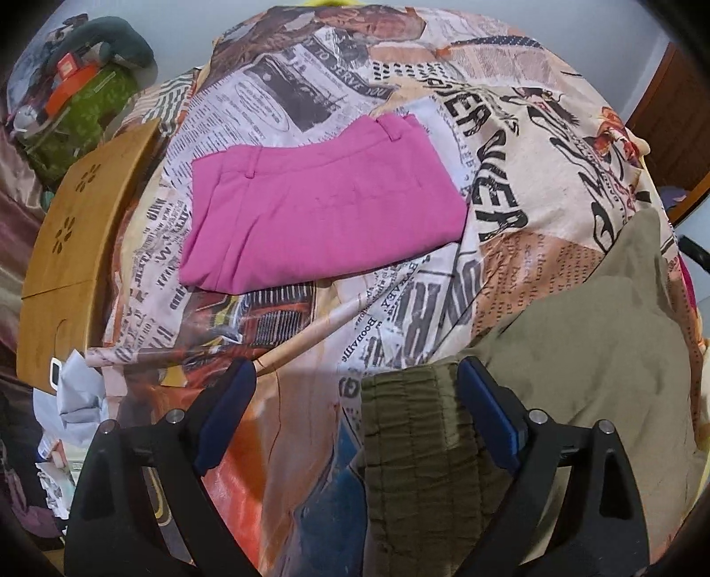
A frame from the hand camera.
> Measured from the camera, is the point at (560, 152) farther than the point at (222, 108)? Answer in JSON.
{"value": false}
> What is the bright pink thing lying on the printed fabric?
A folded piece of clothing, likely pants
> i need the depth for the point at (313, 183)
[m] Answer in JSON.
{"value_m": 0.241}
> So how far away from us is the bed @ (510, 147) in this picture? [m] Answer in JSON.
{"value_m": 0.197}
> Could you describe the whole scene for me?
A surface that looks like a bed is covered with a colorful newspaper-print sheet, with a folded pink garment near the middle and an olive green garment with a gathered band at the lower right. A tan panel with dark paw-like marks stands on the left near some mixed clutter, and part of a brown door or wooden furniture shows at the right. Two dark gripper fingers with blue pads reach in from the bottom.
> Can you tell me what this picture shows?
A two-fingered gripper is held over a newspaper-print cover with a folded pink garment and an olive green garment lying on it.
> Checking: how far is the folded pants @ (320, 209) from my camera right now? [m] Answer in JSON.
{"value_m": 0.225}
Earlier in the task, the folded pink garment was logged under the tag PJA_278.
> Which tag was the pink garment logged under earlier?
It was logged under the tag PJA_278.
